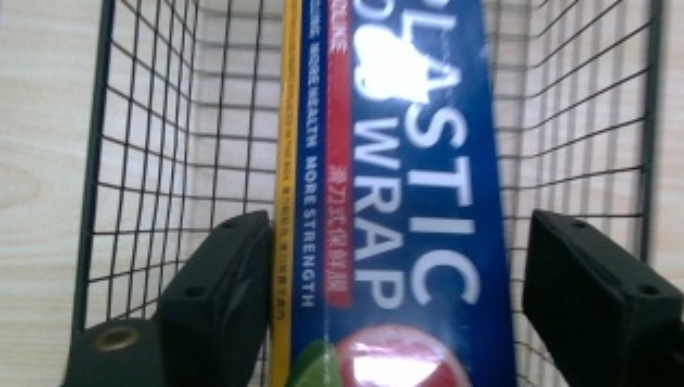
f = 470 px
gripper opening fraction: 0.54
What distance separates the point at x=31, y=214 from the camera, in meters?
Roughly 0.194 metres
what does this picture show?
a blue box of plastic wrap sits between two black gripper fingers, with a black wire basket around it on a light wooden surface.
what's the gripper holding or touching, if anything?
seemingly a blue box of plastic wrap
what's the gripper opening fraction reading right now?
the gripper opening fraction reads 0.54.
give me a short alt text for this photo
a robot gripper with a plastic wrap box at a black wire basket.
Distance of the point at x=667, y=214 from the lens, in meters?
Roughly 0.204 metres
